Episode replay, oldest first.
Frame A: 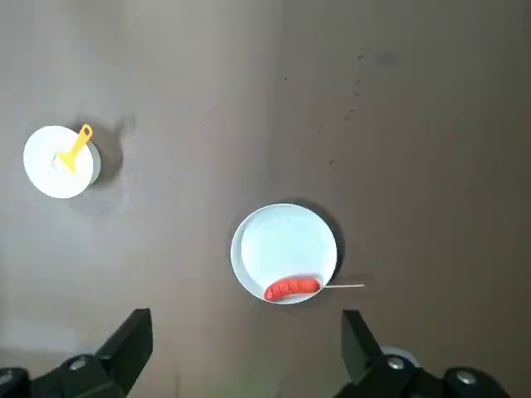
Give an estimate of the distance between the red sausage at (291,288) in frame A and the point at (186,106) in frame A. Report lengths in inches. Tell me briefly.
~14 inches
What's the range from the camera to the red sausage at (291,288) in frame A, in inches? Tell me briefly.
22 inches from the camera.
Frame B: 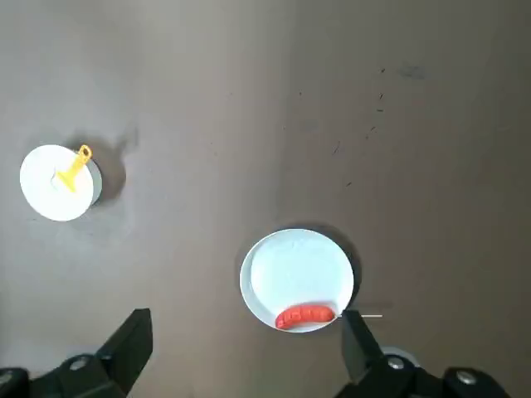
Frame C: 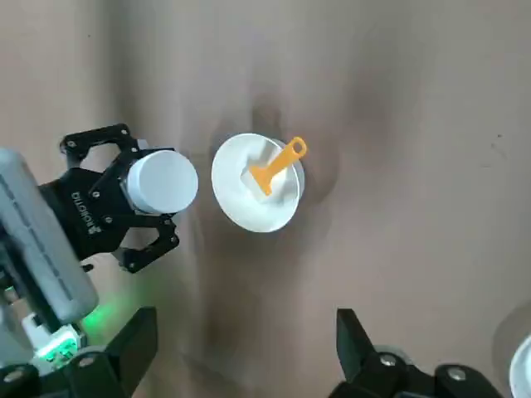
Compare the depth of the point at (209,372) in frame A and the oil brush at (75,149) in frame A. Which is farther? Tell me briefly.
The point at (209,372) in frame A, I'd say.
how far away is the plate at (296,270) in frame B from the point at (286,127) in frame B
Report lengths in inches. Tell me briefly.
Roughly 9 inches in a straight line.
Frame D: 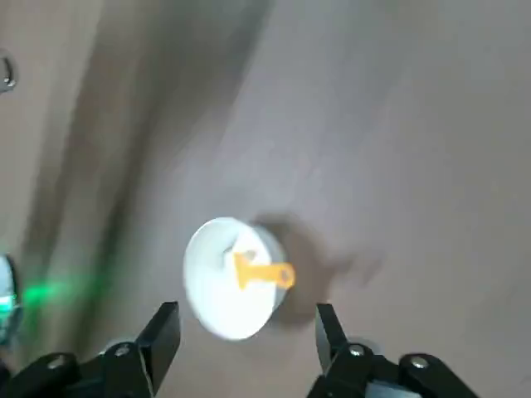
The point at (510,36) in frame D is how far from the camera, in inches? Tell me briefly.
About 9 inches from the camera.
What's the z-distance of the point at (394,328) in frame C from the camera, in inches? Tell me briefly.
Maybe 15 inches.
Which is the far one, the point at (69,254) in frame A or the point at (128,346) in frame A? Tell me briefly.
The point at (69,254) in frame A is farther.
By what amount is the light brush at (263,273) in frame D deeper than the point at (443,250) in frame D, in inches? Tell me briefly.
About 2 inches.
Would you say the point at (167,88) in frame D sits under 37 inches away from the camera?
Yes
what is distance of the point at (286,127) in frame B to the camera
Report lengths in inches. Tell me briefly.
Estimated at 19 inches.
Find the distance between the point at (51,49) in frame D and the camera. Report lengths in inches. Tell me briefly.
Its depth is about 25 inches.
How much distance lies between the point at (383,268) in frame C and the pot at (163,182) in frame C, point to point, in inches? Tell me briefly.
The distance is about 10 inches.
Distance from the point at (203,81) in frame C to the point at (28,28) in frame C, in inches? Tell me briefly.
roughly 16 inches
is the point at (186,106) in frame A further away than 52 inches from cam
No
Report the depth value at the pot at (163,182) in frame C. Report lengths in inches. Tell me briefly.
Estimated at 11 inches.
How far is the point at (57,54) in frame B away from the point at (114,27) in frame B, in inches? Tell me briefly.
~4 inches
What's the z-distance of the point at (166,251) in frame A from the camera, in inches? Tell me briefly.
It's about 23 inches away.
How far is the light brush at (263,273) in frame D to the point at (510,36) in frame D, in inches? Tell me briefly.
Around 10 inches.
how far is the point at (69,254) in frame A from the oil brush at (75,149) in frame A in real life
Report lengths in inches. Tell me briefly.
approx 8 inches
